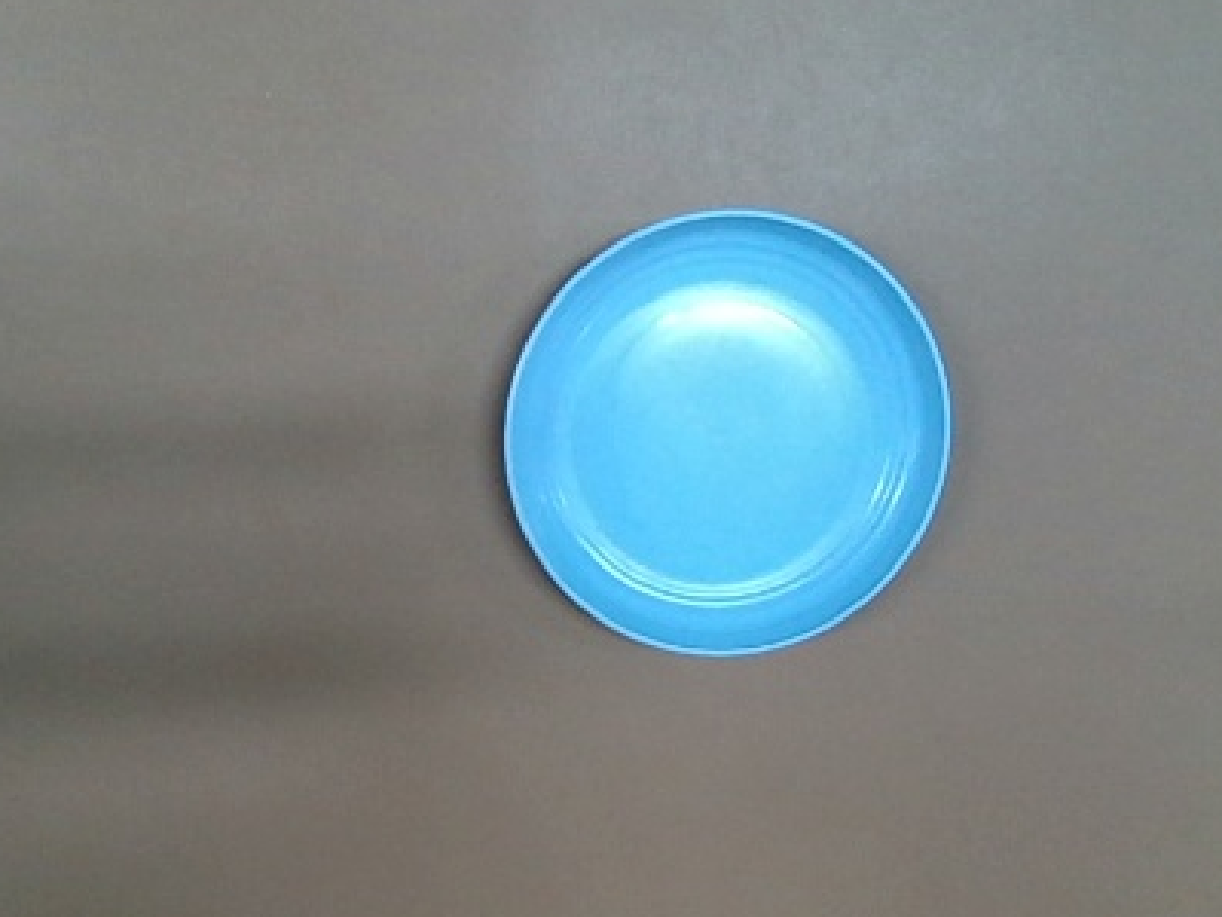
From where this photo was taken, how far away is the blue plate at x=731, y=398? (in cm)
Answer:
53.7
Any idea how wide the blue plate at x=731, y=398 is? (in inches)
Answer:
7.7
